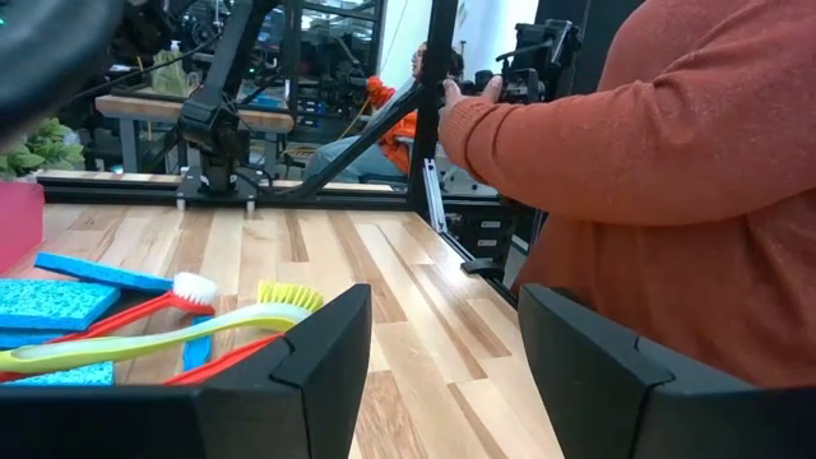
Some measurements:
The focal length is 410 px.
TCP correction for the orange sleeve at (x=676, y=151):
Right 19 cm and up 1 cm.
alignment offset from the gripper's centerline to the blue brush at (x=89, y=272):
Left 32 cm and down 12 cm.
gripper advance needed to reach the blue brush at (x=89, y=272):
26 cm.
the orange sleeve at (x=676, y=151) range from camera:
31 cm.
